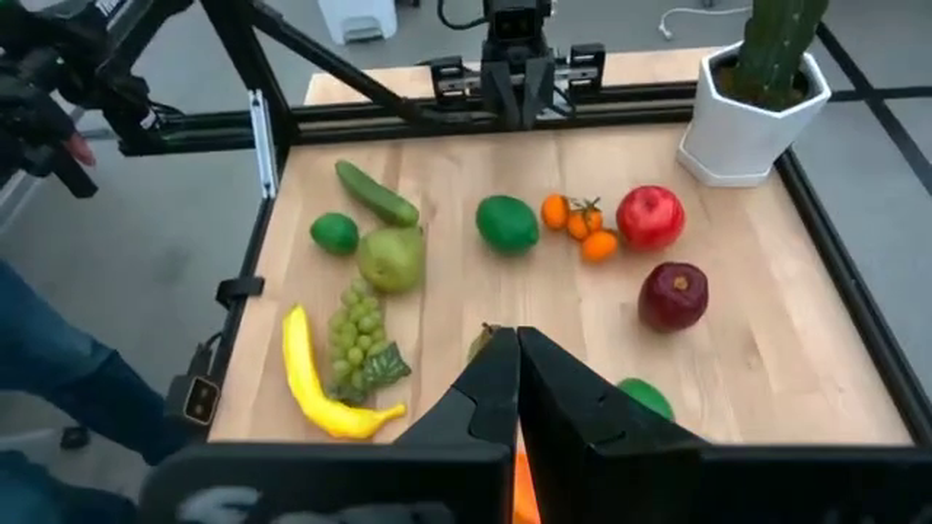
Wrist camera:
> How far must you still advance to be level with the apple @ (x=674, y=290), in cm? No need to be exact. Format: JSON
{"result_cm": 34}
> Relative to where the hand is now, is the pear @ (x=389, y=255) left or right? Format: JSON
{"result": "left"}
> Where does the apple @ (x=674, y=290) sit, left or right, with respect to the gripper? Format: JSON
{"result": "right"}
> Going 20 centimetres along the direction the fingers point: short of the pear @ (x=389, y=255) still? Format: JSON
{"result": true}
